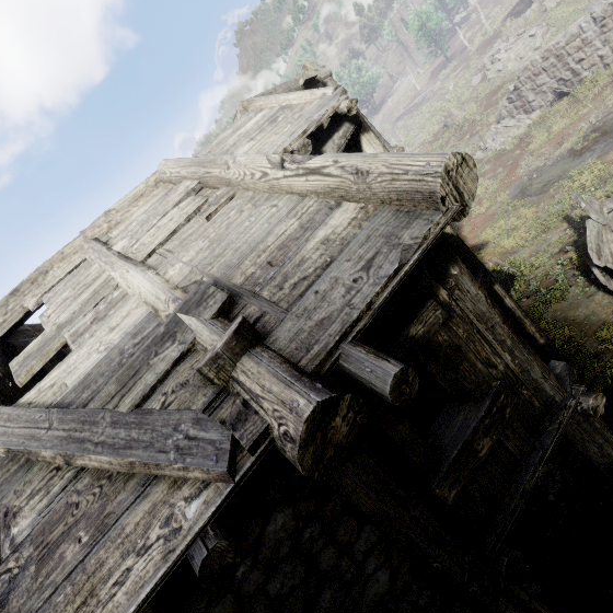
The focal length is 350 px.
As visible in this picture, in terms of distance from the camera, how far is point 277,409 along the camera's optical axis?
7.02ft

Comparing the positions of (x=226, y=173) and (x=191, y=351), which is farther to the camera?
(x=226, y=173)

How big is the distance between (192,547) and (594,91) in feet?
71.4

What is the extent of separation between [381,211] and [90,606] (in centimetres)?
344

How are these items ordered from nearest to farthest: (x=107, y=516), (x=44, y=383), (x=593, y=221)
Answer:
(x=107, y=516) → (x=44, y=383) → (x=593, y=221)

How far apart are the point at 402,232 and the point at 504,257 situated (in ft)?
37.9

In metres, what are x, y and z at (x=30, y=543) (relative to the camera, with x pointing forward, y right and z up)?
(2.50, -2.00, -1.71)

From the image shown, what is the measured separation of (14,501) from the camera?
113 inches

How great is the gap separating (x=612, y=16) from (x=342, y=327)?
20.4 m

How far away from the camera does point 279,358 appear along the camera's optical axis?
8.15 ft

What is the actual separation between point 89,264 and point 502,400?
6.34m

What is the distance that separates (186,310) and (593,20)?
20769 millimetres

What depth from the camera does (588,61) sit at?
619 inches

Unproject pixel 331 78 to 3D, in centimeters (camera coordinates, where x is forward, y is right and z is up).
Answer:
(870, 60, 562)

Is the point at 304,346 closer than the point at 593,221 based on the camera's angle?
Yes

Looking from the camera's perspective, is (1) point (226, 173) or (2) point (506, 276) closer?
(1) point (226, 173)

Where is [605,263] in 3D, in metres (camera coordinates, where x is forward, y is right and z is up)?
(7.22, 6.12, 0.88)

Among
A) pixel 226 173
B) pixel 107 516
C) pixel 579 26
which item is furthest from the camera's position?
pixel 579 26

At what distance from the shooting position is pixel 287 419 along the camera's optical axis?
2061 mm

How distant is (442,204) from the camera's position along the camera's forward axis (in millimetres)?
2815

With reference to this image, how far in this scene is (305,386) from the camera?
7.04ft

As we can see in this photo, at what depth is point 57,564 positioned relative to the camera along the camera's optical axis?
7.46 feet

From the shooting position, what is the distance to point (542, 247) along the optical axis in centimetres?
1126
